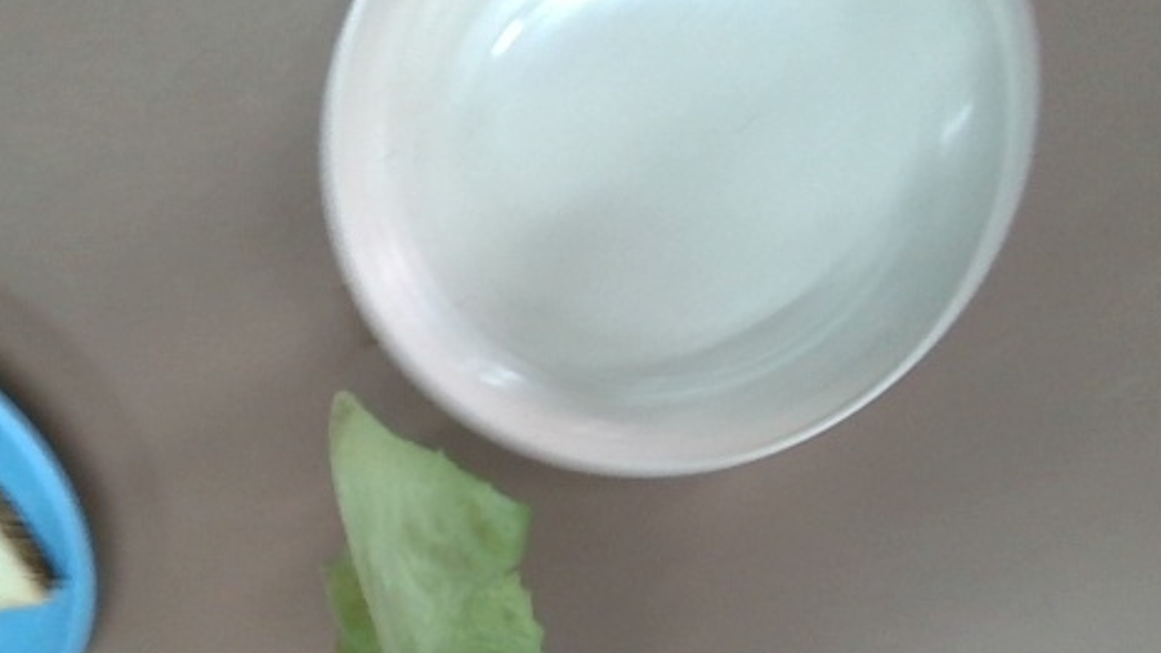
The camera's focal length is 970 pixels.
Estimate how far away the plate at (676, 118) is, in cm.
27.9
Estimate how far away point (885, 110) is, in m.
0.28
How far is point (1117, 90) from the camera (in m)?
0.28
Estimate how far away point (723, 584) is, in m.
0.37
